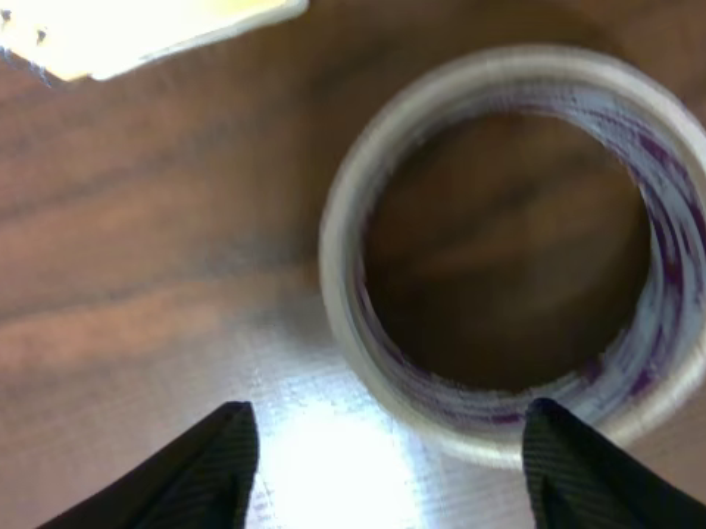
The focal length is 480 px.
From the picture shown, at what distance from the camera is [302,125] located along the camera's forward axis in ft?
0.41

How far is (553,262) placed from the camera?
0.12 meters

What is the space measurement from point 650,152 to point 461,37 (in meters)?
0.06

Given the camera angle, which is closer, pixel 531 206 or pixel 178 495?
pixel 178 495

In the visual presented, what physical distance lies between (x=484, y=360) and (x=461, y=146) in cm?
5.8

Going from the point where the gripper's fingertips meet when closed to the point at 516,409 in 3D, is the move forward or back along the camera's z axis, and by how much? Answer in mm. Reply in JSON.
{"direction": "forward", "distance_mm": 26}

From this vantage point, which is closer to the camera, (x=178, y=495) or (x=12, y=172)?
(x=178, y=495)

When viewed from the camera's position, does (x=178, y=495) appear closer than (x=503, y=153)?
Yes

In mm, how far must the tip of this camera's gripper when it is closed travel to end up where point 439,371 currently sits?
40

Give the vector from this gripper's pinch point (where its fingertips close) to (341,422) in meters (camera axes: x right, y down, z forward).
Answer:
(-0.010, 0.010, 0.040)

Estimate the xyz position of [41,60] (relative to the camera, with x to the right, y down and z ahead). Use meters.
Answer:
(-0.080, -0.053, 0.128)

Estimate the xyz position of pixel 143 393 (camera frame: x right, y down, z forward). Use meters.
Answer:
(-0.059, 0.036, 0.139)

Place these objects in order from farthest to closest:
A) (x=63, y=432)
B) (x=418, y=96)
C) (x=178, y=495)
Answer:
(x=63, y=432)
(x=418, y=96)
(x=178, y=495)

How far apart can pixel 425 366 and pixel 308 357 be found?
0.107 ft

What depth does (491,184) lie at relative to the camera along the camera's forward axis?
123 millimetres

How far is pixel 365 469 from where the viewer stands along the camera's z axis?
135 millimetres

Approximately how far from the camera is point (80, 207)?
13.5cm

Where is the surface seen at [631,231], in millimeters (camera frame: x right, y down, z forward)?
(74, -9, 121)

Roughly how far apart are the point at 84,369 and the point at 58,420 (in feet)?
0.06

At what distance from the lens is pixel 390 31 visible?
0.398 ft

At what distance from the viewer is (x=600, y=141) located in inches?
4.69

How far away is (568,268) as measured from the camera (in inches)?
4.87

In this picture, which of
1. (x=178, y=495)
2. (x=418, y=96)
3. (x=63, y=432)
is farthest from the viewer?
(x=63, y=432)

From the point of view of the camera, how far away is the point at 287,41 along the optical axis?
0.12 metres

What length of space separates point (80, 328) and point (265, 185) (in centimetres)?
6.6

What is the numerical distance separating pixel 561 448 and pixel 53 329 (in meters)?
0.13

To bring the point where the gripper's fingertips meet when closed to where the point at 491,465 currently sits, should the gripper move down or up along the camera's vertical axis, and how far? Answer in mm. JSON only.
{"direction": "down", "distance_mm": 22}
